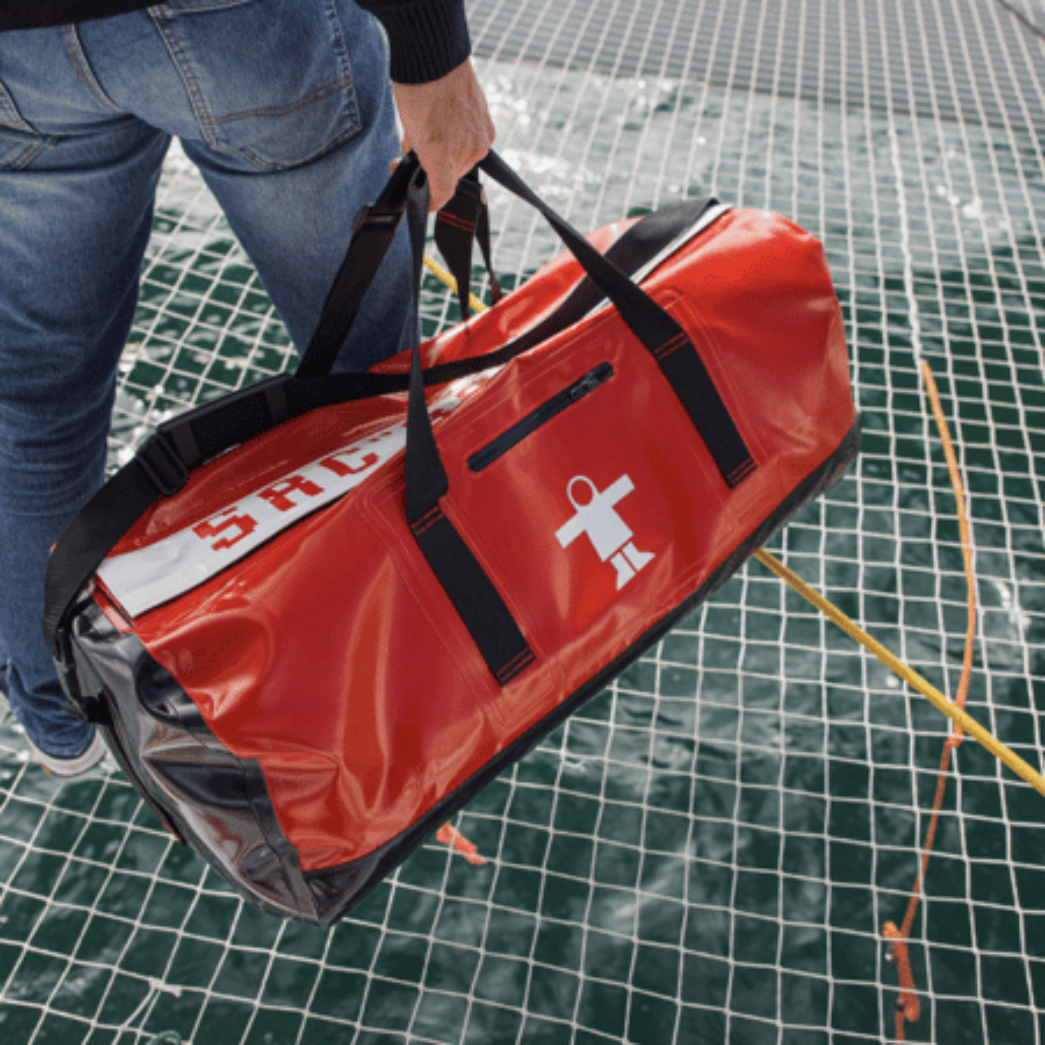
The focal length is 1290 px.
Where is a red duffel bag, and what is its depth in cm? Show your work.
Location: (442, 532)
Endpoints: (121, 762), (825, 268)
Size in the image = sqrt((825 - 121)^2 + (762 - 268)^2) = 860 px
Physical size: about 67.3 cm
Depth = focal length * physical size / size in the image = 1290 * 67.3 / 860 = 101.0 cm
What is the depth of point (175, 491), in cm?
101.9
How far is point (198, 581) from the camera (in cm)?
93.7
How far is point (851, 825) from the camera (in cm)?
133.6
